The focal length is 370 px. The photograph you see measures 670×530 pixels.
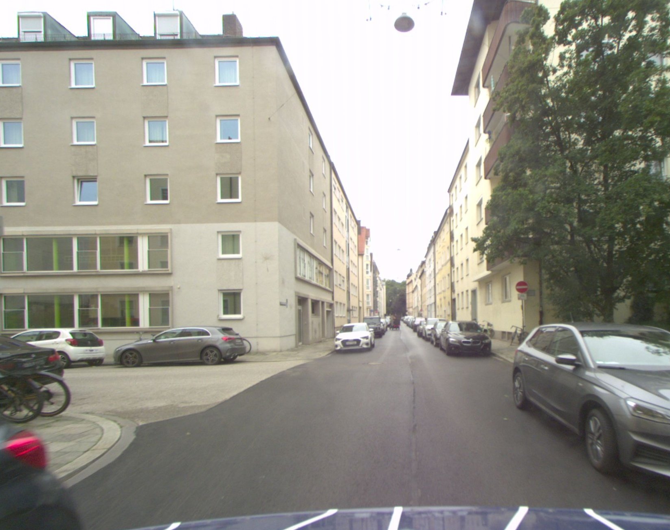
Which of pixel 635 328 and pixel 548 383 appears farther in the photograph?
pixel 635 328

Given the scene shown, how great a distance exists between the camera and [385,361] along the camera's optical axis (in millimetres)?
13232

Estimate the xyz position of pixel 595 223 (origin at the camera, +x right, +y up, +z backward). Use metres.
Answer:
(9.58, 1.60, -12.58)

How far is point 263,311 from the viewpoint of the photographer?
18.2 meters

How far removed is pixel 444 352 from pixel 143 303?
47.5ft

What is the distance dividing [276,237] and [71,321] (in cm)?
1474

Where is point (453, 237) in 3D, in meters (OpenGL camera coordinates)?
(12.84, 2.92, -38.79)

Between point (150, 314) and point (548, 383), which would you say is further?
point (150, 314)

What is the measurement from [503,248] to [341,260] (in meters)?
22.5

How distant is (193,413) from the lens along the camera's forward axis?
7.09m

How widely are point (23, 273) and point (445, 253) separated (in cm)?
3868

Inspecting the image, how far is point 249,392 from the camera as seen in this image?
8.56 m

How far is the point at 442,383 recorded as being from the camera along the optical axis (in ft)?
28.2

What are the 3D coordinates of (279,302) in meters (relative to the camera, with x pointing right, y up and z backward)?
(-2.48, -1.83, -18.13)

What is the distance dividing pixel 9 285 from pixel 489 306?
25611mm

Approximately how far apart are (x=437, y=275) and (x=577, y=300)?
141ft

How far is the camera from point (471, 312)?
2973 centimetres

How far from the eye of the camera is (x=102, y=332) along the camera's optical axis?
1931 cm

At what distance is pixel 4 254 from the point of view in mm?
20844

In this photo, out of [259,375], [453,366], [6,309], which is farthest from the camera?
[6,309]

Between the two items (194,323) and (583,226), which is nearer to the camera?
(583,226)

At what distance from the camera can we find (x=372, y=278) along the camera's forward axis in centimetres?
6934

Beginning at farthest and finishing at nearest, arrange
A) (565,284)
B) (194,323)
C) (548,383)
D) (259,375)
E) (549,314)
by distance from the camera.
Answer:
1. (194,323)
2. (549,314)
3. (565,284)
4. (259,375)
5. (548,383)
